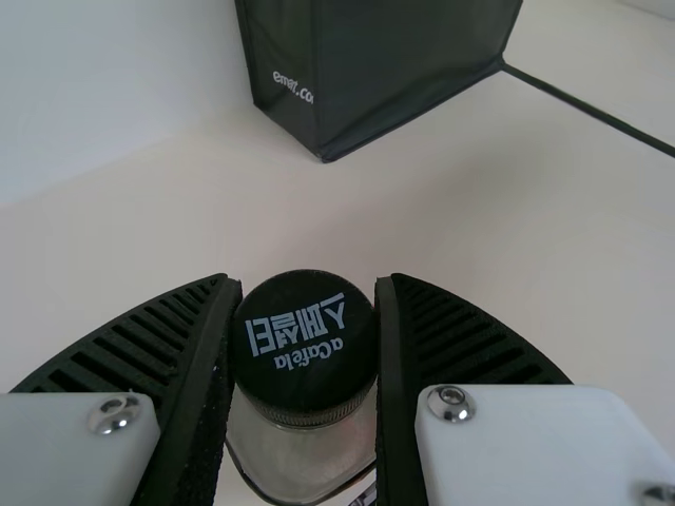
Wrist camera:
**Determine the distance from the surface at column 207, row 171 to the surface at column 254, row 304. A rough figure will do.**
~32 cm

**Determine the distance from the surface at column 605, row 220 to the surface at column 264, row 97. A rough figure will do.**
~36 cm

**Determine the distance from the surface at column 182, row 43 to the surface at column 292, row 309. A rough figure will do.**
~36 cm

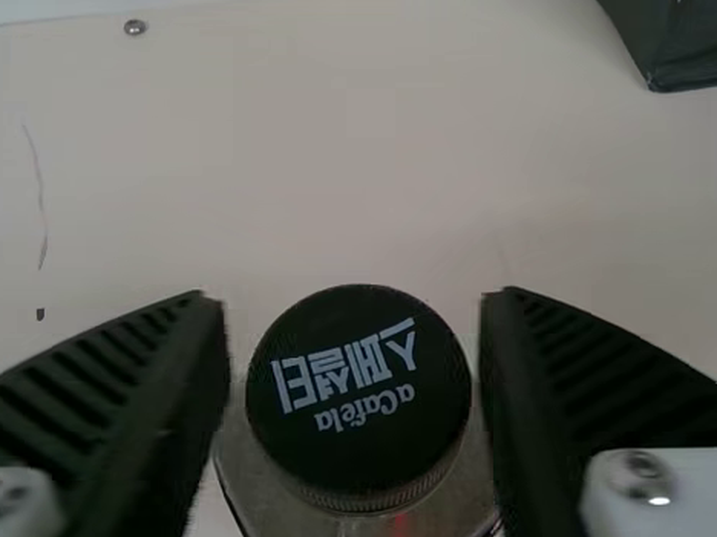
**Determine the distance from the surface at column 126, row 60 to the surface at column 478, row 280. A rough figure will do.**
~26 cm

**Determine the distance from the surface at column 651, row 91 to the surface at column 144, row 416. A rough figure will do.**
~37 cm

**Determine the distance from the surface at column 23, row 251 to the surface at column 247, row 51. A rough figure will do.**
~18 cm

